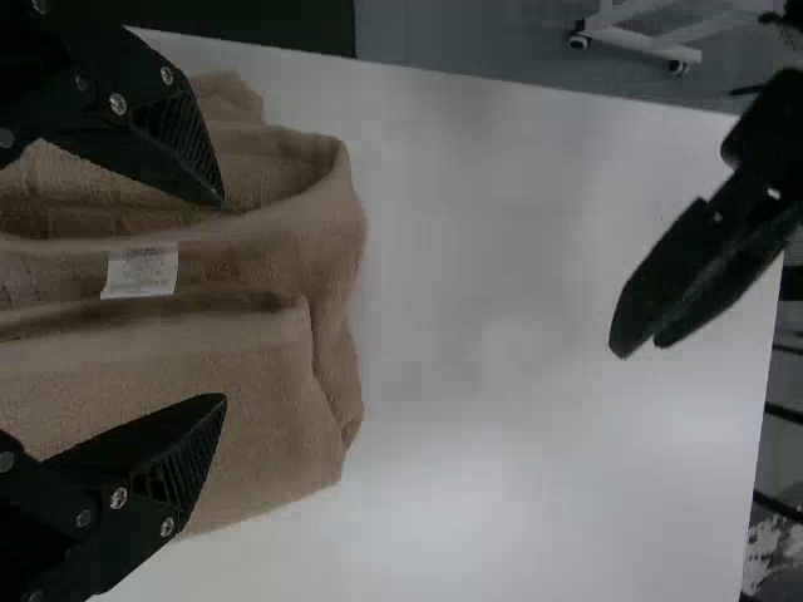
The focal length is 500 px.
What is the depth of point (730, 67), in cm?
169.3
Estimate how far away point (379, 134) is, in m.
0.301
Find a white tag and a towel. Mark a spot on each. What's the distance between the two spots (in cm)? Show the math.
White tag: pixel (143, 270), depth ≈ 21.6 cm
Towel: pixel (252, 326), depth ≈ 22.4 cm
Difference in the image plane ≈ 5.2 cm
Depth difference = 22.4 - 21.6 = 0.8 cm
Total distance = √(difference in the image plane² + depth difference²) = √(5.2² + 0.8²) = 5.3 cm
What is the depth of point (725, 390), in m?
0.526
